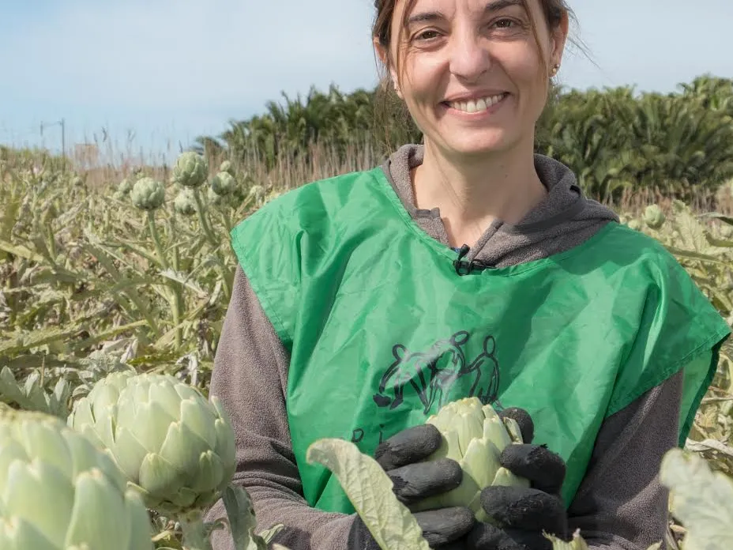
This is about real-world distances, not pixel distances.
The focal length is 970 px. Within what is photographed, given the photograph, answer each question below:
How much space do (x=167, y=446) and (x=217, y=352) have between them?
616 millimetres

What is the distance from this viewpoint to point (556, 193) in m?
1.21

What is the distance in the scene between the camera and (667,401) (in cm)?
110

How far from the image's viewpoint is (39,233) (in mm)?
1720

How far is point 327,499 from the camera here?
42.9 inches

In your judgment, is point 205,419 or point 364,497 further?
point 205,419

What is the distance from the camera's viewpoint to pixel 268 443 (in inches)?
43.9

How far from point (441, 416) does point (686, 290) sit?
603mm

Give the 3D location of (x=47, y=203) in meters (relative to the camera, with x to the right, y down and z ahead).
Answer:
(-0.70, -0.16, 2.11)

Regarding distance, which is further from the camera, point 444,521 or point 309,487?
point 309,487

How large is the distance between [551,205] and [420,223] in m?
0.16

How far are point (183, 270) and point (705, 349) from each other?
3.44ft

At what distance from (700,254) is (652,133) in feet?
26.8

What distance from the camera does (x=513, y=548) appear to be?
0.67m

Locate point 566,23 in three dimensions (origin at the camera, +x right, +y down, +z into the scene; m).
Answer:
(0.26, -0.32, 1.25)

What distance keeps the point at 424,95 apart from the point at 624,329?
1.15 feet

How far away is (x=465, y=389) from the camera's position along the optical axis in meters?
1.06

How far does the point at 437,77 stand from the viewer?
113 centimetres

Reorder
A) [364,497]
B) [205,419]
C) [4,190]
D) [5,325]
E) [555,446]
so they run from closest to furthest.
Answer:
[364,497], [205,419], [555,446], [5,325], [4,190]

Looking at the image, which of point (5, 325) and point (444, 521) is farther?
point (5, 325)

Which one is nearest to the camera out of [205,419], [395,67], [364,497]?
[364,497]

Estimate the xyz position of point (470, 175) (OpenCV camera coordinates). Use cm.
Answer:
(13, -12, 118)

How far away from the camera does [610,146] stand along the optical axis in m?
9.26
